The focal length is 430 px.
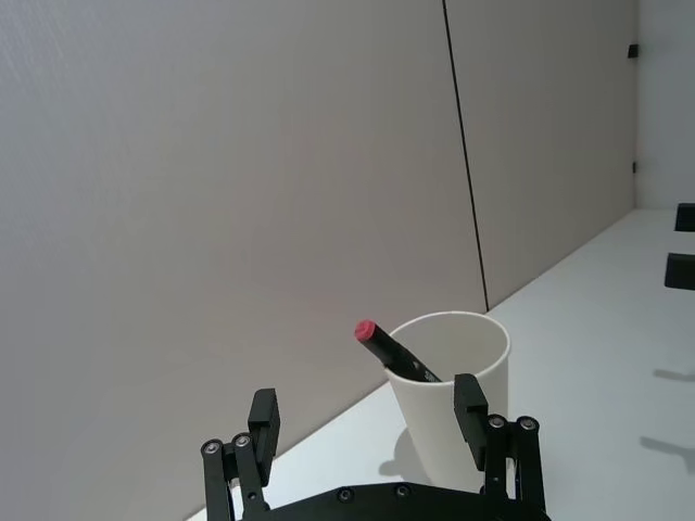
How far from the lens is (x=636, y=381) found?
14.77 inches

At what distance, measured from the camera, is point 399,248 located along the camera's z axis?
17.31 inches

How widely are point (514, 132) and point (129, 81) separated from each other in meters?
0.420

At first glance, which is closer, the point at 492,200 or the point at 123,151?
the point at 123,151

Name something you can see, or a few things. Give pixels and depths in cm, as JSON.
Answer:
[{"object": "white paper cup", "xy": [440, 429], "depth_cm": 26.6}]

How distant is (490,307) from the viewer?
54.0 centimetres

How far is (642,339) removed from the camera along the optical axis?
42.7cm

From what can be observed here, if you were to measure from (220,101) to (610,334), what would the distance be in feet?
1.437

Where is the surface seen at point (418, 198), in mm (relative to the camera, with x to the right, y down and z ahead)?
(72, -58, 445)

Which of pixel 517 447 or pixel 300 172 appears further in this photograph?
pixel 300 172

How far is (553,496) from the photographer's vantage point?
0.961ft

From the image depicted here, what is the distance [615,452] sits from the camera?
1.034 feet

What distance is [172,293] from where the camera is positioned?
317 mm

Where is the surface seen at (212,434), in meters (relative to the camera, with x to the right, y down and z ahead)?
(-0.113, 0.148, 0.349)

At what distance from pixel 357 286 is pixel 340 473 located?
0.540 ft

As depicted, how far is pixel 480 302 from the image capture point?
1.735 feet

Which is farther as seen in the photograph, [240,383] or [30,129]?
[240,383]

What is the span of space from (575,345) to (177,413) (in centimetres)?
38.3
